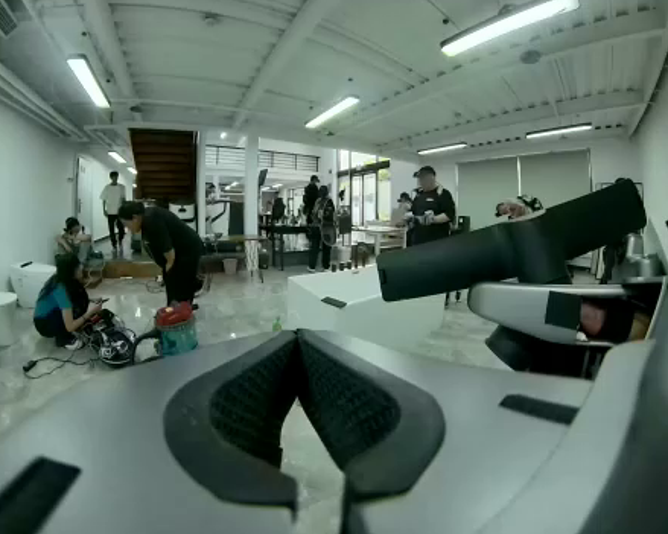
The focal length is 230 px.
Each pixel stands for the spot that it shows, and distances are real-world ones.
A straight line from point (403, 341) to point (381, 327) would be 0.40 metres long.
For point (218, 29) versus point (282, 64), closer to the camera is point (218, 29).
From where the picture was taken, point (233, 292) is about 3.14 metres away.
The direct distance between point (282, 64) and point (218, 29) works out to 0.77 metres.
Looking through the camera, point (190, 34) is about 1.17 metres away.
